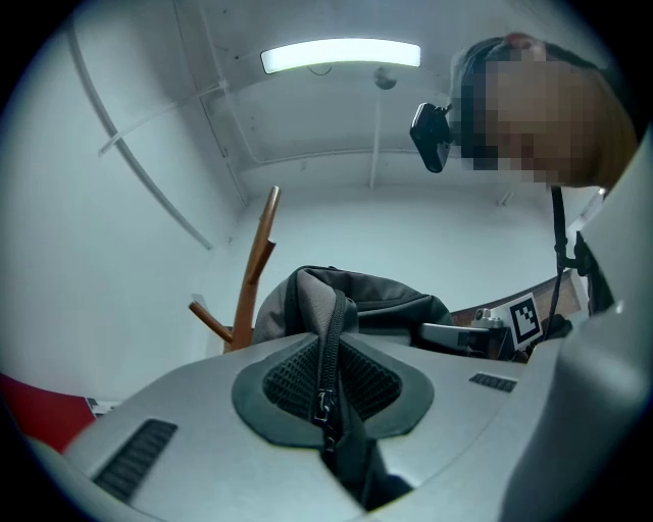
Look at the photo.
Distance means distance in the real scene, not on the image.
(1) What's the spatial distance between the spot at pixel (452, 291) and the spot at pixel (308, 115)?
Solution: Approximately 207.2cm
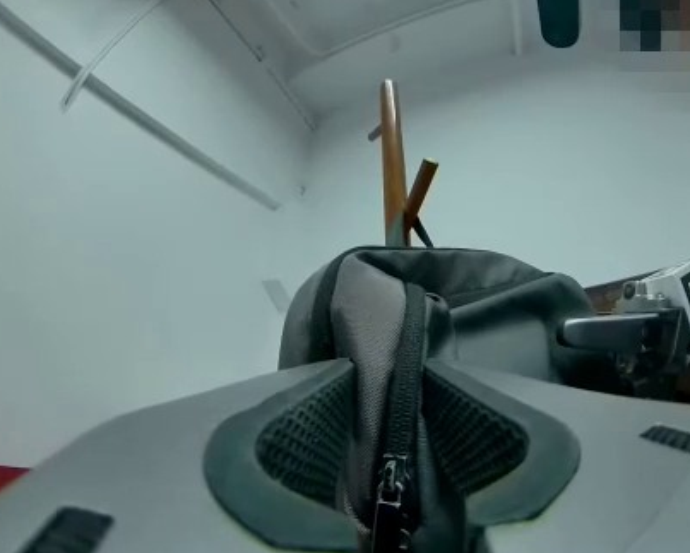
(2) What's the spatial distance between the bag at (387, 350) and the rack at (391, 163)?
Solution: Approximately 27.5cm
